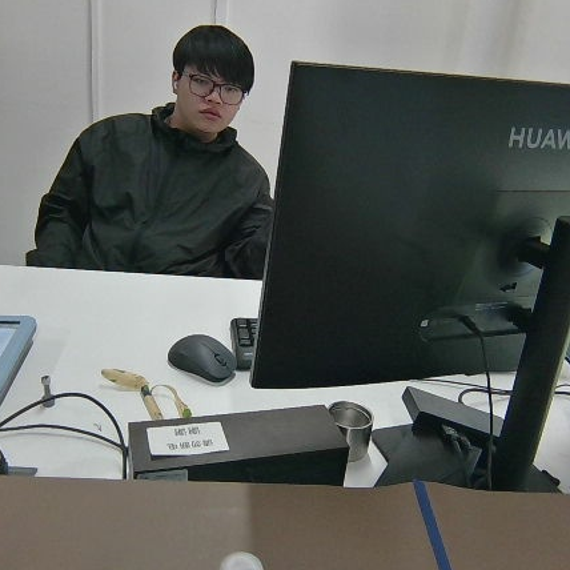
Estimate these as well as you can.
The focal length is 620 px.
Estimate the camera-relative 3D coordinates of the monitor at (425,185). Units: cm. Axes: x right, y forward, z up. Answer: 13.6, 55.7, 9.5
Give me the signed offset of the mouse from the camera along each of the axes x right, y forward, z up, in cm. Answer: -10.6, 87.8, -9.3
